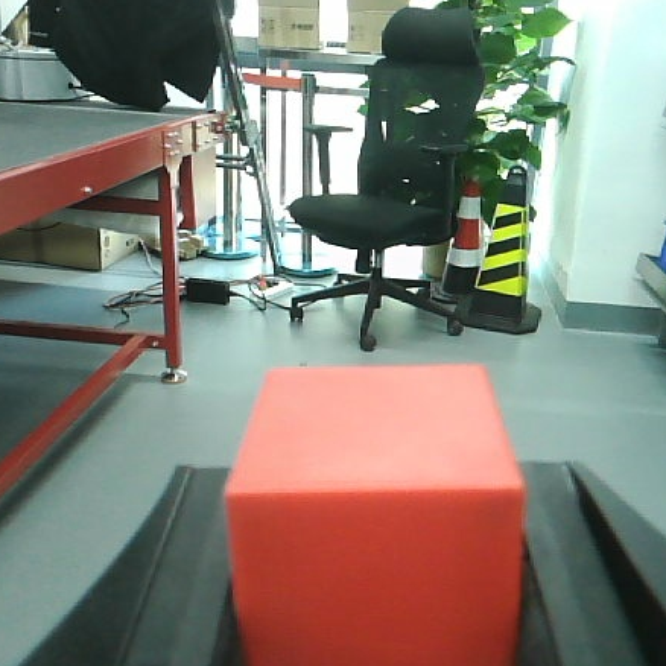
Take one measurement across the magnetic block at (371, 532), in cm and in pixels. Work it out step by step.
True size ~ 3.4 cm
Edges: (230, 532), (522, 532)
Size in the image = 522 - 230 = 292 px
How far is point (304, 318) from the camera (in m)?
2.916
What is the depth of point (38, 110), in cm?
227.0
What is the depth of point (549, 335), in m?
2.871
